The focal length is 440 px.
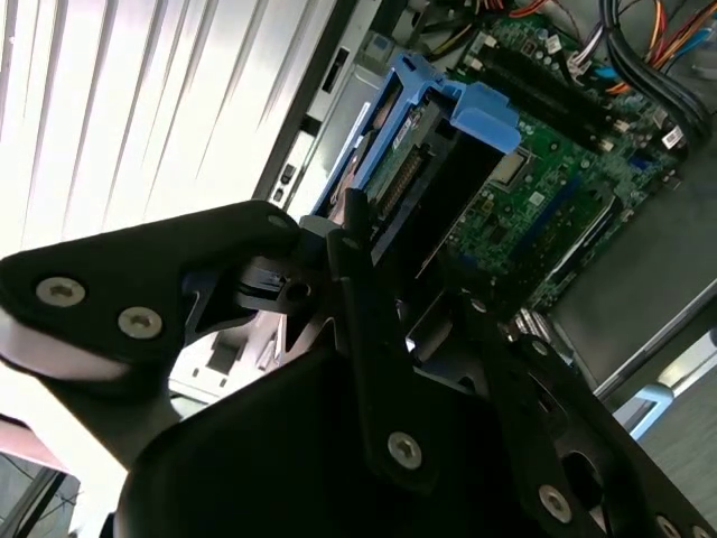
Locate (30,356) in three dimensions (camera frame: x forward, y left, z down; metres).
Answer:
(0.064, 0.048, 0.013)

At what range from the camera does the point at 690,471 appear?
2.05 m

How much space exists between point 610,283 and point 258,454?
482mm

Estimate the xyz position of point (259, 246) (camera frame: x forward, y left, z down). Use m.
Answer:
(0.100, 0.022, -0.005)

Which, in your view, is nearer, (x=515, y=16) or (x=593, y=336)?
(x=515, y=16)

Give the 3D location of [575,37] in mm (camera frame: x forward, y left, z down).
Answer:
(380, -189, -198)

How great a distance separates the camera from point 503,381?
0.09 m

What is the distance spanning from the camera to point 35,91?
424 millimetres

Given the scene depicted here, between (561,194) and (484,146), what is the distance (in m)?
0.37

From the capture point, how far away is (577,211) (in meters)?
0.42

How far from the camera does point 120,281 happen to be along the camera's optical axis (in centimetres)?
7.3

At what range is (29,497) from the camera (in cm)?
112.5

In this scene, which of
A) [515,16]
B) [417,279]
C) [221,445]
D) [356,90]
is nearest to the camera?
[221,445]

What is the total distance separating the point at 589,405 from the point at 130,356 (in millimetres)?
98

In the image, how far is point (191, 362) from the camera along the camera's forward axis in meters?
0.60

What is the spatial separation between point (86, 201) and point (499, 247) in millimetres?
454

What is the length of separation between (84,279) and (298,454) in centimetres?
4.4

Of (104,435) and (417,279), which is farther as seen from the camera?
(417,279)

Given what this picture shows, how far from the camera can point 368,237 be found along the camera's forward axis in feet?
0.39

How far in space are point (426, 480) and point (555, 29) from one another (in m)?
0.42

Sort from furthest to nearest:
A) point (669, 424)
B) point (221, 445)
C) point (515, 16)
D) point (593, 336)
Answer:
point (669, 424), point (593, 336), point (515, 16), point (221, 445)

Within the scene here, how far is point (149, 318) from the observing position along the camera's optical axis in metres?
0.07

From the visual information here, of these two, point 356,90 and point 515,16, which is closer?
point 356,90
